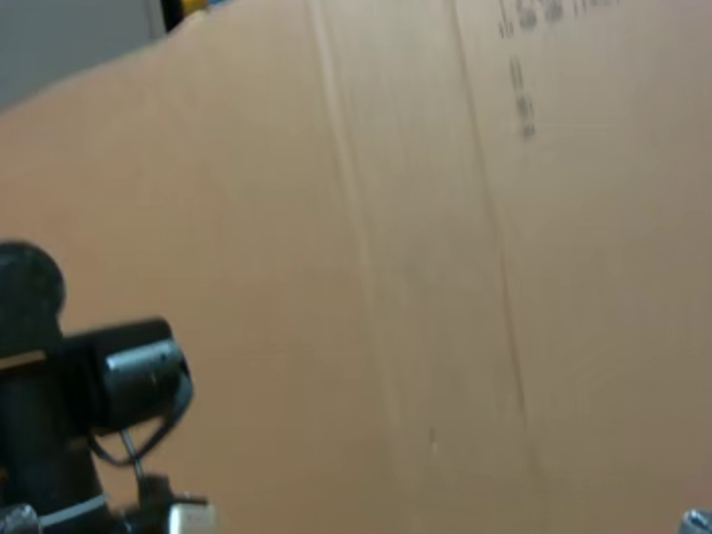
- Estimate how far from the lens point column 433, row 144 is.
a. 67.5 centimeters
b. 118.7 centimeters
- a
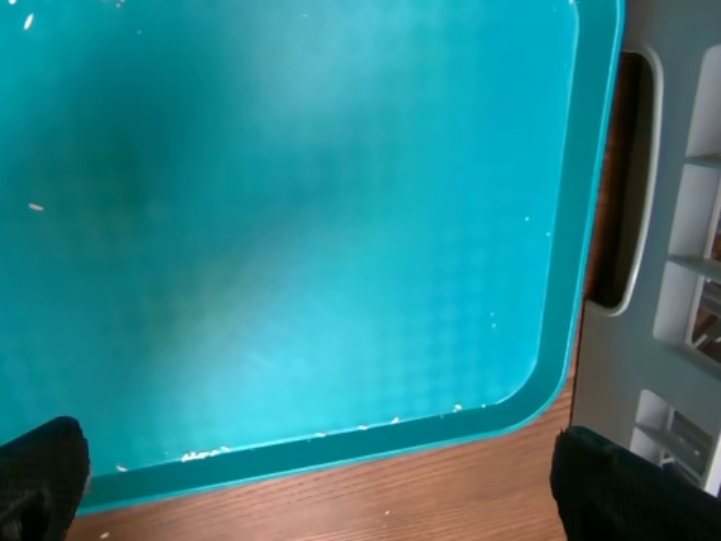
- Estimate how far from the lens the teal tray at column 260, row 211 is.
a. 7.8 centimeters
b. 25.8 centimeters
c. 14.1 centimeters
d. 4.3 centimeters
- b
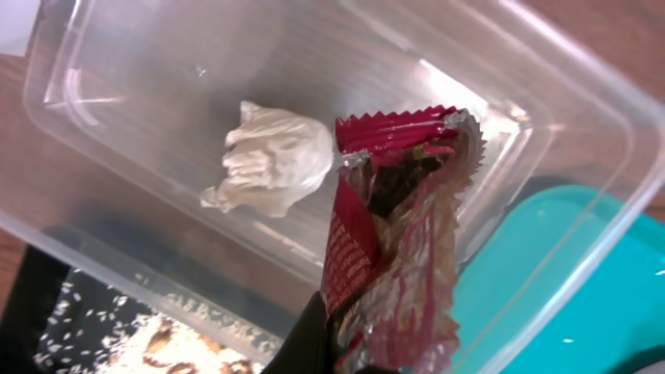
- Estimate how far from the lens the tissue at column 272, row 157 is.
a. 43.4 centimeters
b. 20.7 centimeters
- b
